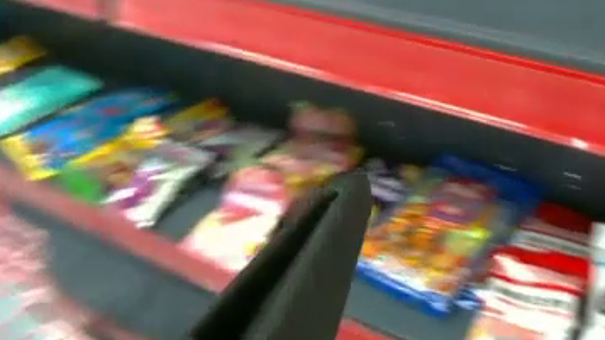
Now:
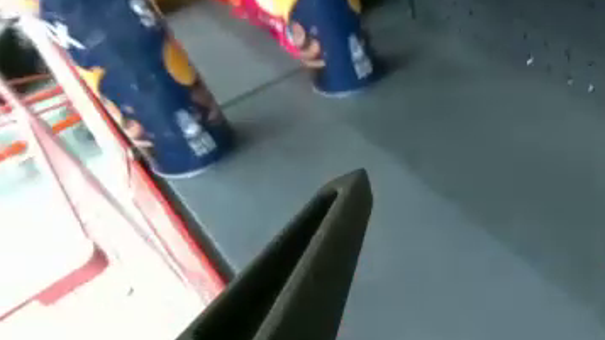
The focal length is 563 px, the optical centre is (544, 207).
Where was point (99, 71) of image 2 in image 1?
out of view
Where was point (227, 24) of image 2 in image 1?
out of view
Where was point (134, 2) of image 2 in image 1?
out of view
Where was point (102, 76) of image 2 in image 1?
out of view
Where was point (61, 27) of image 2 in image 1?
out of view
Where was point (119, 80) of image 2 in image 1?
out of view
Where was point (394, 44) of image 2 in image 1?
out of view
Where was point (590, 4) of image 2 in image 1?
out of view
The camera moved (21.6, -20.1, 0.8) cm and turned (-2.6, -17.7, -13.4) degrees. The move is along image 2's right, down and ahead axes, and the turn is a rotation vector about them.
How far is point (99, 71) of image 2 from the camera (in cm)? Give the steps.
Match in image 1: out of view, so can't triangulate
Depth by eye ≈ 35.6 cm
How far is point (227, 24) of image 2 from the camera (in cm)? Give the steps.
Match in image 1: out of view, so can't triangulate
Depth by eye ≈ 61.2 cm
